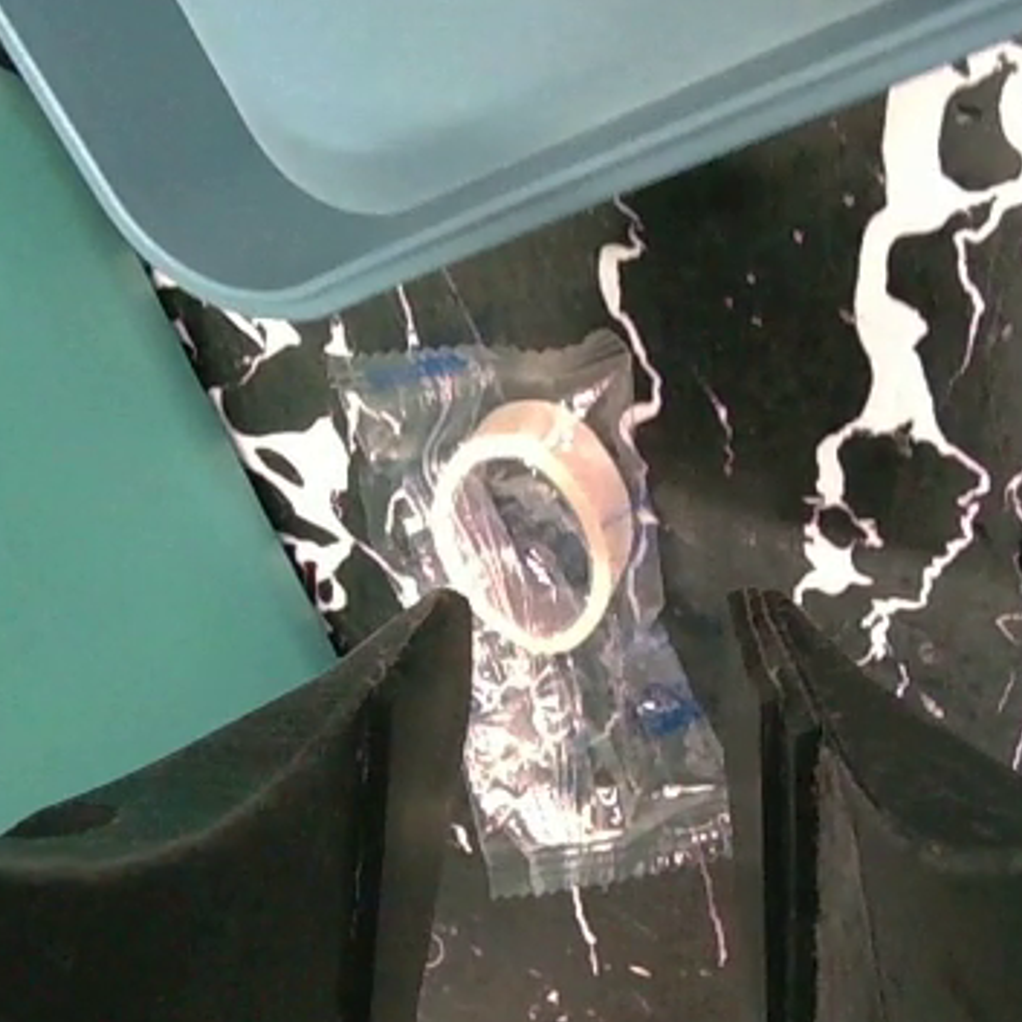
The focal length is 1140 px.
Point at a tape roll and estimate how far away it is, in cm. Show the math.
Position in the image: (542, 438)
Endpoints: (457, 445), (608, 597)
Size in the image = sqrt((608 - 457)**2 + (597 - 445)**2) = 214 px
Real size ~ 3.2 cm
Distance = focal length * real size / size in the image = 1140 * 3.2 / 214 = 17.0 cm
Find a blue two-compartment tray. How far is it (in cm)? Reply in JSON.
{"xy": [343, 27], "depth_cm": 14.9}
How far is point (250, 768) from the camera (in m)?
0.085
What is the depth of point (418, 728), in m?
0.113
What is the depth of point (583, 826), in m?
0.179
